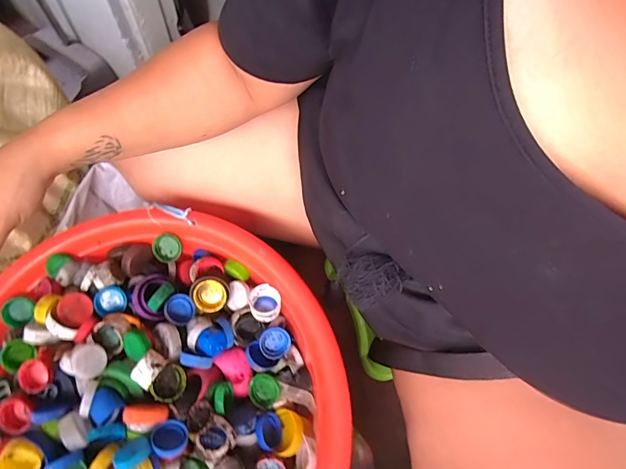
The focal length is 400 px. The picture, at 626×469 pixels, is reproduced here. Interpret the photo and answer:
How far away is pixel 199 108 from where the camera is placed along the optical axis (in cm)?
35.2

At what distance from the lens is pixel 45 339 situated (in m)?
0.366

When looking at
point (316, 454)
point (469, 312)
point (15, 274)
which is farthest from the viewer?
point (15, 274)

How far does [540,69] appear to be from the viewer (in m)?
0.182

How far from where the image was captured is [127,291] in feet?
1.365

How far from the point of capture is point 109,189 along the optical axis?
0.643 meters

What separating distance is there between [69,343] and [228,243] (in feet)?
0.602

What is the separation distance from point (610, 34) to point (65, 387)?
1.496 feet

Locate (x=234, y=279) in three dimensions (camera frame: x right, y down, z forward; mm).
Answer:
(-86, 48, 426)

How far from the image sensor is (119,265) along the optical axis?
41.8 centimetres

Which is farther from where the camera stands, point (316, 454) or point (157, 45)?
point (157, 45)

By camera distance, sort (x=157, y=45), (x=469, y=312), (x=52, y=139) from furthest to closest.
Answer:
1. (x=157, y=45)
2. (x=52, y=139)
3. (x=469, y=312)

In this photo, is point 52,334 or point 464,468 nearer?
point 464,468

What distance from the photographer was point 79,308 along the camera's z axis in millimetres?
386

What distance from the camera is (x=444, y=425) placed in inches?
13.60

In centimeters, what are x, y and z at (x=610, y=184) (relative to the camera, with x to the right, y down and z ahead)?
(13.3, -2.2, 19.5)

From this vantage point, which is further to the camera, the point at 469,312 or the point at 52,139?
the point at 52,139

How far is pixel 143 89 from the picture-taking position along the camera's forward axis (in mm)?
326

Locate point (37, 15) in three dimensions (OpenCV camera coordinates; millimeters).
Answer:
(-679, -541, 930)

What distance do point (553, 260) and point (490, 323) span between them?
60 mm

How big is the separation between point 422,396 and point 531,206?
0.777 ft

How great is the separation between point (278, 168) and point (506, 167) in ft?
0.913
